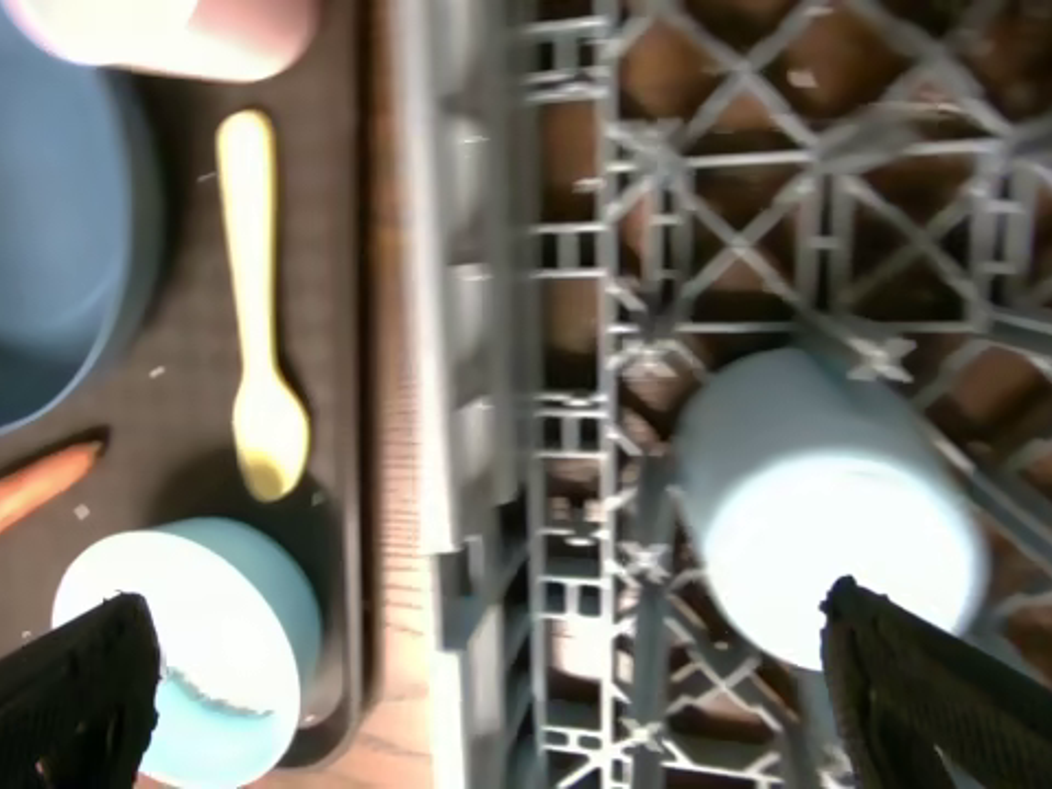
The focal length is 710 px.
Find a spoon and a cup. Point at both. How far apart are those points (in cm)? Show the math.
Spoon: pixel (255, 286), depth: about 29.5 cm
Cup: pixel (833, 502), depth: about 15.6 cm
Difference across the image: about 18.4 cm
Depth difference = 29.5 - 15.6 = 13.9 cm
Total distance = sqrt(difference across the image^2 + depth difference^2) = sqrt(18.4^2 + 13.9^2) = 23.1 cm
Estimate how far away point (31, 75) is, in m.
0.307
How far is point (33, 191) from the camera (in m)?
0.319
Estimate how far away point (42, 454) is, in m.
0.352
